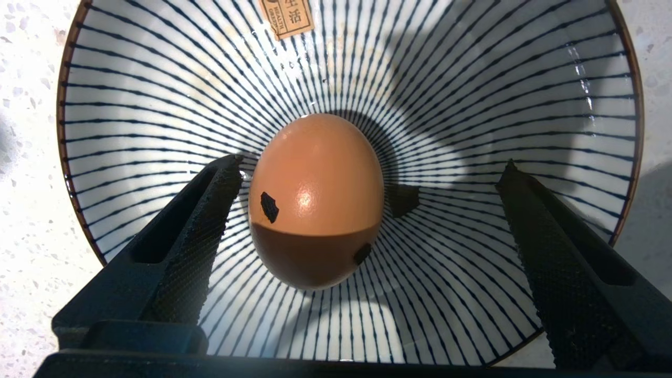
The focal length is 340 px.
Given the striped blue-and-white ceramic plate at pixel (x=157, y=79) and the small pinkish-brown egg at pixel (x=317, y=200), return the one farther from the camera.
The striped blue-and-white ceramic plate
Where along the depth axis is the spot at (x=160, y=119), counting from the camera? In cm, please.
11.8 cm
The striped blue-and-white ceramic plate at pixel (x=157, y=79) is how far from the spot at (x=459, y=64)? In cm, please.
10.0 cm
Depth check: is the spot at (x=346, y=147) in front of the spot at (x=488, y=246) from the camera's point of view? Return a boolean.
True
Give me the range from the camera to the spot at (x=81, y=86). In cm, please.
10.1 cm
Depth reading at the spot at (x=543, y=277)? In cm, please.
9.2 cm
